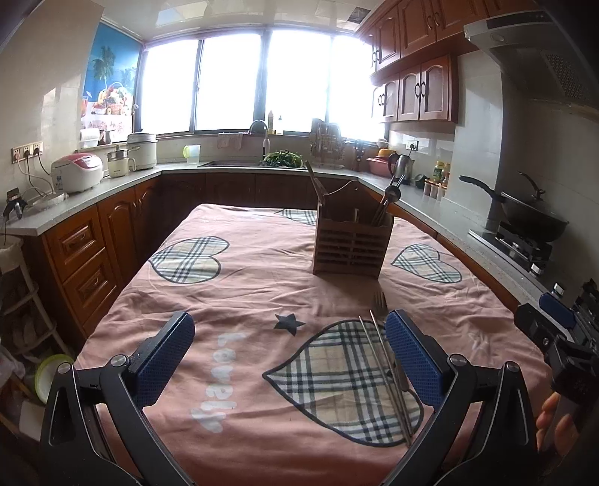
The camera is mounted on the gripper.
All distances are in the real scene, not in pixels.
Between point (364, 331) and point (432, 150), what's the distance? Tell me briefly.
Roughly 1.66 m in a straight line.
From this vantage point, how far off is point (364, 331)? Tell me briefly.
It's about 0.32 m away.
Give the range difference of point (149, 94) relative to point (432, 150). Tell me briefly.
0.38 m.
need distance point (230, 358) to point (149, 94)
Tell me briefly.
Looks like 2.72 m.
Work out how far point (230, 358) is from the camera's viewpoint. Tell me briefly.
Depth: 0.26 m.
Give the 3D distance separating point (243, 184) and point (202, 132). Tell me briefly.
They're about 1.00 m apart.
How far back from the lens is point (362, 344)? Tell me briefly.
0.30 m or so.
